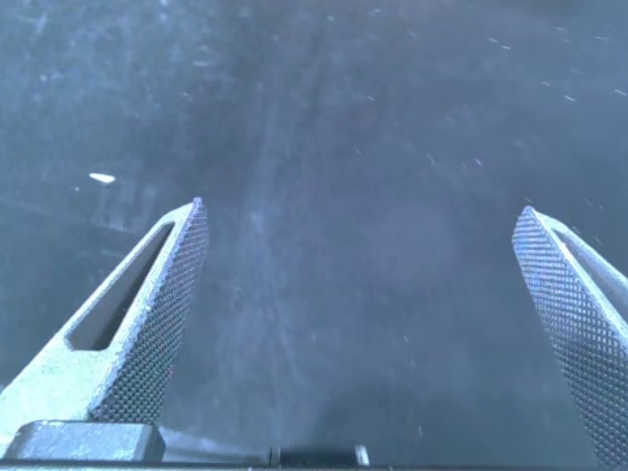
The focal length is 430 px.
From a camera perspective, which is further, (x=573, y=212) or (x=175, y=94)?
(x=175, y=94)

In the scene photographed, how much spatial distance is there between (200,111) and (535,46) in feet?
1.034

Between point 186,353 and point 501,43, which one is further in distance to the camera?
point 501,43

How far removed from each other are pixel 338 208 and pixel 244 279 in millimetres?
101

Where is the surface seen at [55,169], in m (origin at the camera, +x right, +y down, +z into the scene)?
(-0.233, -0.059, 0.390)

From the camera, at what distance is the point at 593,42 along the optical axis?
384 millimetres

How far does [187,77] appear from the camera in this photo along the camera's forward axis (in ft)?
1.304

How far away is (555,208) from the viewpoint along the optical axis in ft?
1.183

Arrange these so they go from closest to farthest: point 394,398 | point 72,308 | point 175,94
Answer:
point 394,398 → point 72,308 → point 175,94

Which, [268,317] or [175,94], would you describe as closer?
[268,317]

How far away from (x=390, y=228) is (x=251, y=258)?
0.400ft

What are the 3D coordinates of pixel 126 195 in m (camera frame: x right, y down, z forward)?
(-0.166, -0.035, 0.383)

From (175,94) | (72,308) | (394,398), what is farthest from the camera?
(175,94)

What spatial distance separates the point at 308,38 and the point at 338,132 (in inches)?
3.82

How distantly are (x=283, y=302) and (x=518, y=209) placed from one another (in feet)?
0.717

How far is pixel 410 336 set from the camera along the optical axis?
1.148 ft

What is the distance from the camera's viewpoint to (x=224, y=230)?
1.221 ft

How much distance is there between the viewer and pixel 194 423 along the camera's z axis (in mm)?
349

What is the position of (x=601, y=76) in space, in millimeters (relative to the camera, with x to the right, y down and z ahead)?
(264, -146, 378)

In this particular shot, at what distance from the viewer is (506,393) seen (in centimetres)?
33.8

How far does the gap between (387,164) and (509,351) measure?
0.188 m

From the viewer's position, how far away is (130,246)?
0.375 m

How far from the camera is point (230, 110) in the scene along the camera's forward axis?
0.390 m
